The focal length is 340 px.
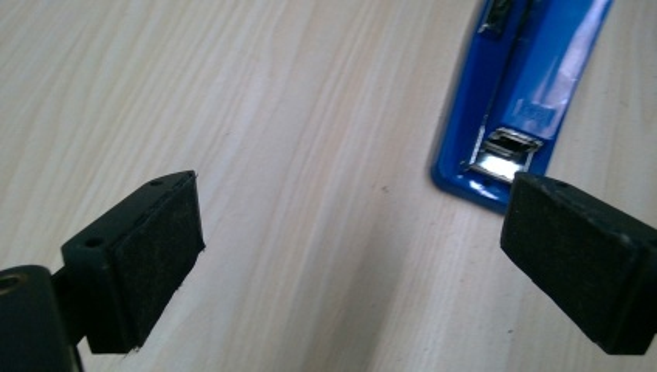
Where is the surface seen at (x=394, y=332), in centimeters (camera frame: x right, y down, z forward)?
(3.0, 6.5, 14.7)

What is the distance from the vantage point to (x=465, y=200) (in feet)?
0.533

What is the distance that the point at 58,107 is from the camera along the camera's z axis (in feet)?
0.595

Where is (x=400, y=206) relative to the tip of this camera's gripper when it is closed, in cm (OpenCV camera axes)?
(2.5, 0.4, 5.0)

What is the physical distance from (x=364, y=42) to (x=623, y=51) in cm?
14.3

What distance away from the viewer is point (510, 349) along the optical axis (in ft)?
0.472

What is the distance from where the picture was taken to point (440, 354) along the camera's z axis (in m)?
0.144

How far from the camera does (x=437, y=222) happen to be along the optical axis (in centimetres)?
16.0

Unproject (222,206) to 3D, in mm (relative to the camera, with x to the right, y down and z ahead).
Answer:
(-51, 11, 165)

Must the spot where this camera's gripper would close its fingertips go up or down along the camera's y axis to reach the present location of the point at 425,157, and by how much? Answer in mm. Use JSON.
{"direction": "up", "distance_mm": 21}

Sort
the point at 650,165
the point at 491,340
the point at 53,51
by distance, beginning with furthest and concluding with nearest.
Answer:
the point at 53,51
the point at 650,165
the point at 491,340

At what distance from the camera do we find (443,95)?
179mm

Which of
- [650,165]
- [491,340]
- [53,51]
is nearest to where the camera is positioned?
[491,340]

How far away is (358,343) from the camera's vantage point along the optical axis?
0.479 ft

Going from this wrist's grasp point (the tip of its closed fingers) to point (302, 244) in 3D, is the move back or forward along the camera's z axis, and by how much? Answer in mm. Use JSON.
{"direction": "forward", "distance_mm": 46}

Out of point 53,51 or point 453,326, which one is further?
point 53,51

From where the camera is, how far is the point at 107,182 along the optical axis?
0.169m

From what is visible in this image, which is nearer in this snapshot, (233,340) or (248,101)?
(233,340)

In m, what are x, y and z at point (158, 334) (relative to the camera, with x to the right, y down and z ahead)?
(-0.075, 0.066, 0.149)

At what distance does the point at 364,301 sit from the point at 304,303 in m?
0.027

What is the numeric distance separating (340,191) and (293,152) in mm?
31

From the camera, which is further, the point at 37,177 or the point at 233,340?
the point at 37,177

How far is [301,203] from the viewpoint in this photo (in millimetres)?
164

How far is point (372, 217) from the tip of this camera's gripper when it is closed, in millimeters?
51

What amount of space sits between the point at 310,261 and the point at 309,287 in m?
0.012

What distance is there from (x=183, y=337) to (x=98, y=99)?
0.441 ft

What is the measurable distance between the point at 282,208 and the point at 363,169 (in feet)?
0.145
